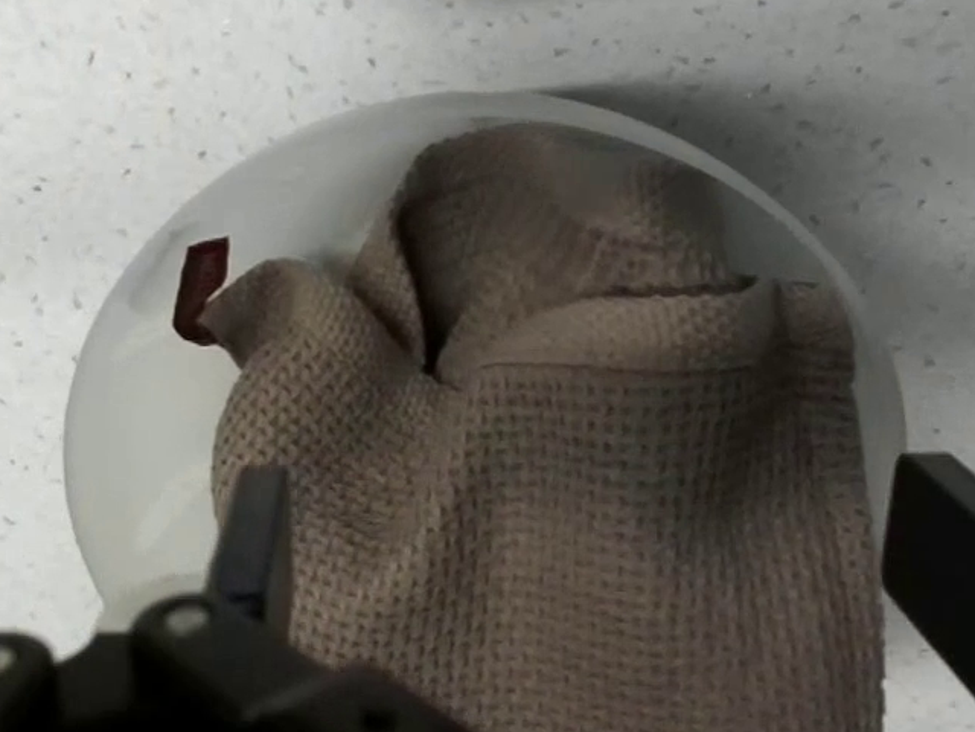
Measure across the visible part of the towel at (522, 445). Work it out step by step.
Actual span ≈ 16.2 cm
Edges: (211, 469), (857, 420)
Span in the image = √((857 − 211)² + (469 − 420)²) = 648 px
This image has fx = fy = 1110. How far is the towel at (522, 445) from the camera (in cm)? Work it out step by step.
Depth = focal length × actual span ÷ span in the image = 1110 × 16.2 ÷ 648 = 27.8 cm
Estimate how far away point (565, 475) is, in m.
0.26
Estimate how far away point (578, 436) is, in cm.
25.5
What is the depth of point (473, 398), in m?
0.27
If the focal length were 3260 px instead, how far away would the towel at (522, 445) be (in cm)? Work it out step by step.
Depth = focal length × actual span ÷ span in the image = 3260 × 16.2 ÷ 648 = 81.5 cm
